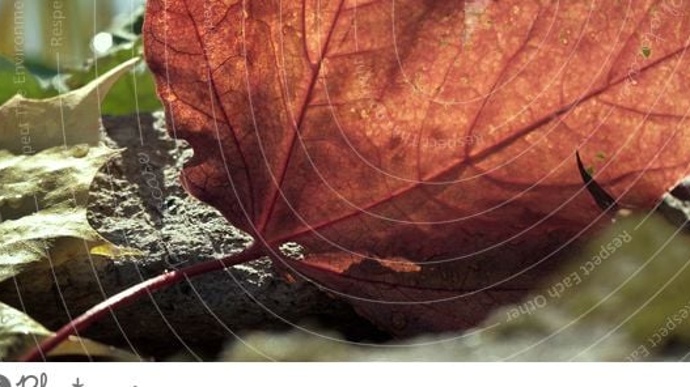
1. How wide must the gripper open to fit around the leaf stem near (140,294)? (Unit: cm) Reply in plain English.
The estimated width of the leaf stem near (140,294) is 0.2 centimetres.
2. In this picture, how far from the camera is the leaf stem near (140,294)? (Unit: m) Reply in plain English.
The estimated depth of the leaf stem near (140,294) from the camera is 0.239 metres.
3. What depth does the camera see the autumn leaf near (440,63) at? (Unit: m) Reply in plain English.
The autumn leaf near (440,63) sits 0.239 metres from the camera.
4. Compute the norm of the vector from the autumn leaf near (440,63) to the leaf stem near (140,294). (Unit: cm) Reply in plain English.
From the autumn leaf near (440,63) to the leaf stem near (140,294) it is 5.8 centimetres.
